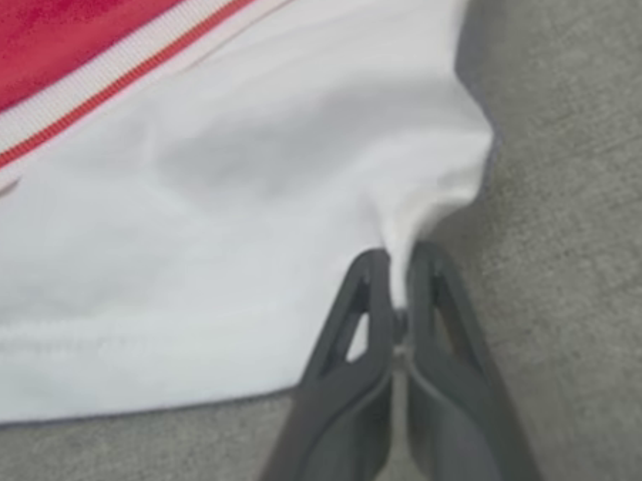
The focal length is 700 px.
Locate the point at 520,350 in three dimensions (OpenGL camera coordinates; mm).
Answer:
(30, -17, -106)

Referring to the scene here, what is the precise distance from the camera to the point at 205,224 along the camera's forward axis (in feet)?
0.412

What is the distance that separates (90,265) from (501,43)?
0.086 metres

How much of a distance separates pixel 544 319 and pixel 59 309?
85 millimetres

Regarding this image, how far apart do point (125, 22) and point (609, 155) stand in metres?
0.107

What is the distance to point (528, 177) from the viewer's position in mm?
115

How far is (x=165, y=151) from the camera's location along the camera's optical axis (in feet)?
0.411

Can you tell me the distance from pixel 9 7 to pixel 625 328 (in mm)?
160

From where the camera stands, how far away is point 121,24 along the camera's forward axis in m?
0.155

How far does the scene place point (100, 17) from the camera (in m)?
0.163

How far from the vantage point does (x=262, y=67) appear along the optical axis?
12.3 cm

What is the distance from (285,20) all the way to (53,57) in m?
0.060

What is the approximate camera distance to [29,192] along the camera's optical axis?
141 mm

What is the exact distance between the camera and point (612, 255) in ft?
0.340

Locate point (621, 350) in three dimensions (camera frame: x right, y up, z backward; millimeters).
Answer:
(43, -16, -99)

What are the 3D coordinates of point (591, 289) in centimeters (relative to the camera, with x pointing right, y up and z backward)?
(4.1, -0.7, -10.4)

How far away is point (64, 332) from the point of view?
0.132 metres
